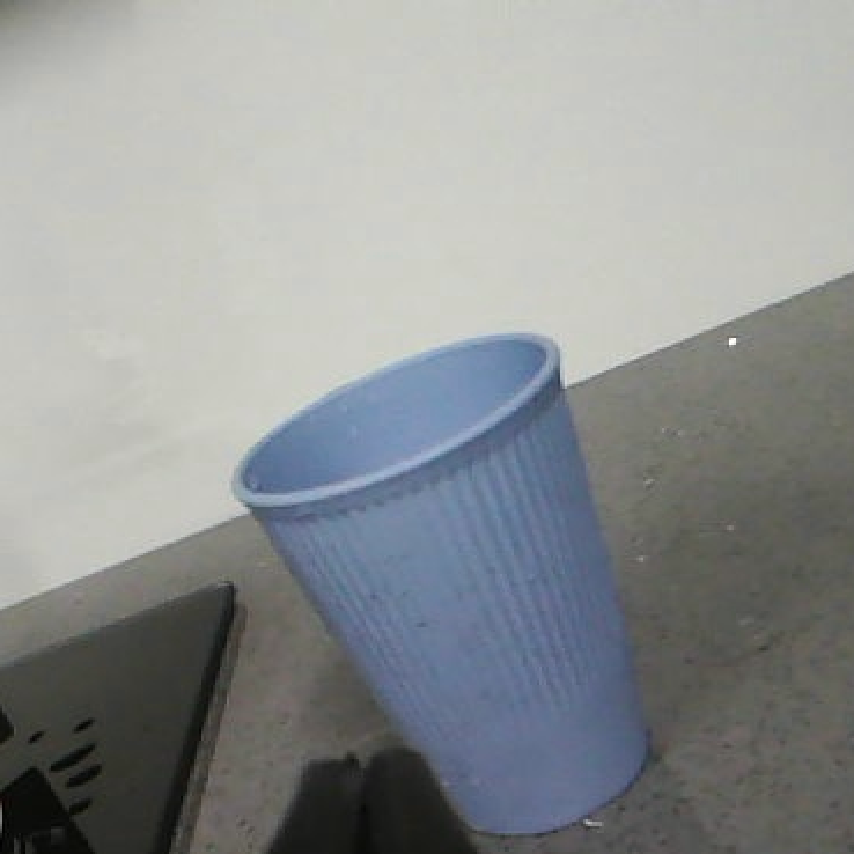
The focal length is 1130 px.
### Guess the length of the light blue ribbed cup at (424,498). Measure in mm.
121

### the light blue ribbed cup at (424,498), width
Measure in mm.
66

### How far does the camera sit from the light blue ribbed cup at (424,498) (mm)?
228

